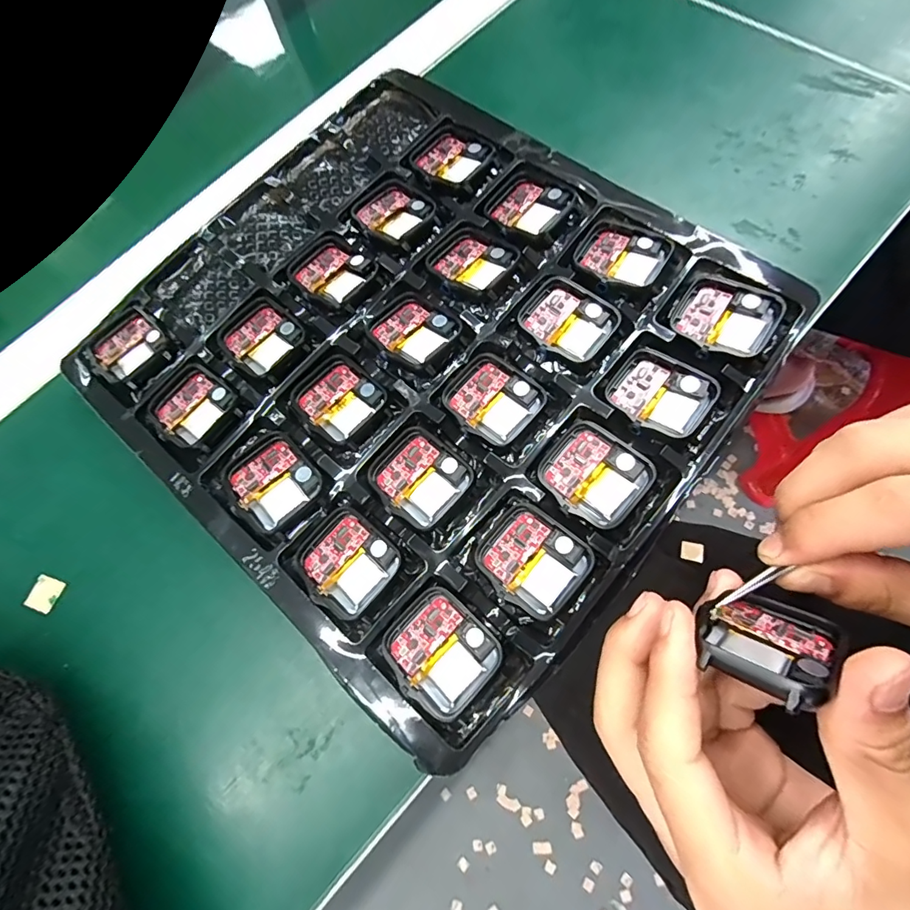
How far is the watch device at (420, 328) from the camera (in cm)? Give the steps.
Endpoints: (391, 355), (437, 309)
Actual size: about 3.2 cm
Size in the image = sqrt((437 - 391)^2 + (355 - 309)^2) = 65 px
Focal length: about 460 px
Distance from the camera = focal length * actual size / size in the image = 460 * 3.2 / 65 = 22.6 cm
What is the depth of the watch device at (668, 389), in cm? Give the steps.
Endpoints: (617, 373), (705, 417)
Actual size: about 4.5 cm
Size in the image = sqrt((705 - 617)^2 + (417 - 373)^2) = 98 px
Distance from the camera = focal length * actual size / size in the image = 460 * 4.5 / 98 = 21.1 cm
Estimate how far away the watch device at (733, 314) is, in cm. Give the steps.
Endpoints: (675, 306), (773, 331)
Actual size: about 4.8 cm
Size in the image = sqrt((773 - 675)^2 + (331 - 306)^2) = 101 px
Distance from the camera = focal length * actual size / size in the image = 460 * 4.8 / 101 = 21.9 cm
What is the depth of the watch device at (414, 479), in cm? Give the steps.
Endpoints: (382, 456), (444, 515)
Actual size: about 3.9 cm
Size in the image = sqrt((444 - 382)^2 + (515 - 456)^2) = 86 px
Distance from the camera = focal length * actual size / size in the image = 460 * 3.9 / 86 = 20.9 cm
